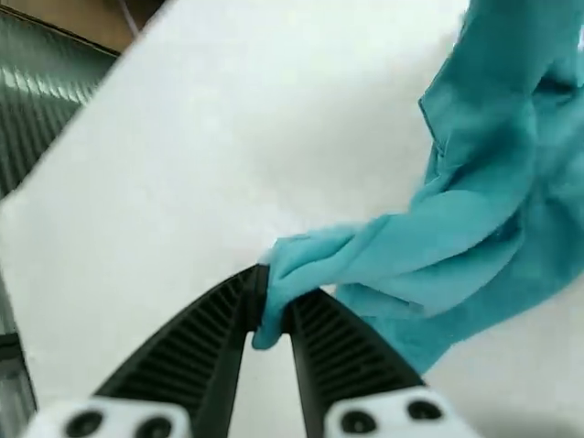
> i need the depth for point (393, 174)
299 mm from the camera.
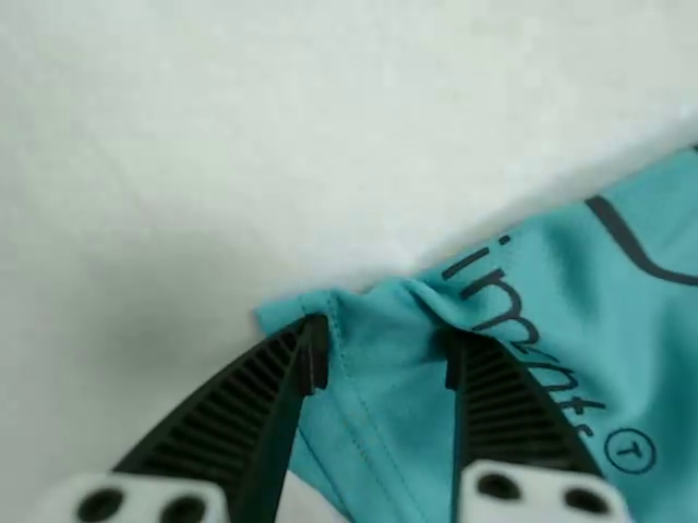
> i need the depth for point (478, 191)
127 mm from the camera.
